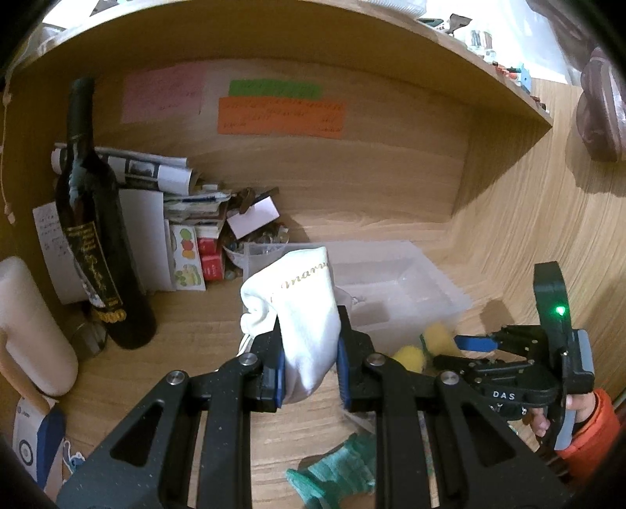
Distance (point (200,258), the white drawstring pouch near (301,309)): 267 millimetres
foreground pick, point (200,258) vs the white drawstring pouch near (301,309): the white drawstring pouch near (301,309)
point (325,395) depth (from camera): 217 millimetres
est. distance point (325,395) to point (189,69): 476 millimetres
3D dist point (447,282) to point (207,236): 354 millimetres
